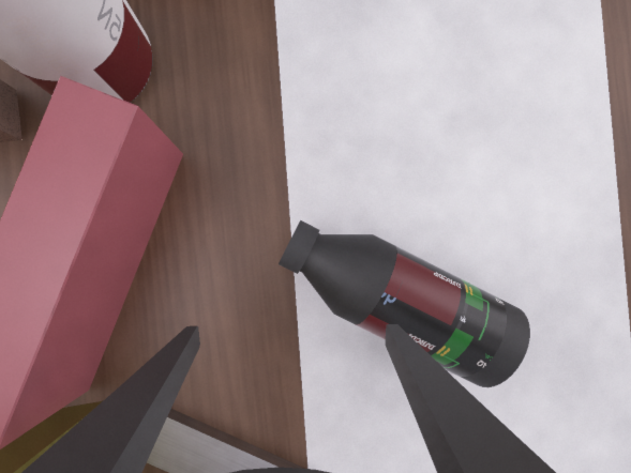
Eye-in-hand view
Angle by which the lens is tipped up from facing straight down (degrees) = 7
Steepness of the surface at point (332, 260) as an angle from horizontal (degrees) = 26
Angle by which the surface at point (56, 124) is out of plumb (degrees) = 90
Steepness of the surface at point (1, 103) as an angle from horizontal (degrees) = 90
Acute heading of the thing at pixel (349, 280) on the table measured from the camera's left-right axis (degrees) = 26
